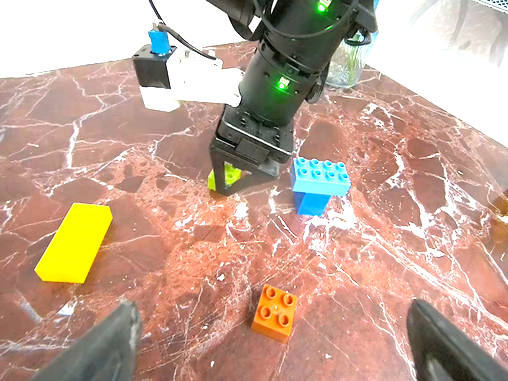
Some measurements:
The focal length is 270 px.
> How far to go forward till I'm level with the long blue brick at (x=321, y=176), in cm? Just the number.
19.5
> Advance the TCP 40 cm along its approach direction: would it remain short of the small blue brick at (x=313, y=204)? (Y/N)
N
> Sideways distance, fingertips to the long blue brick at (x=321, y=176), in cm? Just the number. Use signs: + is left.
-5.3
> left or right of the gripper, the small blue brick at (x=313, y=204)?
right
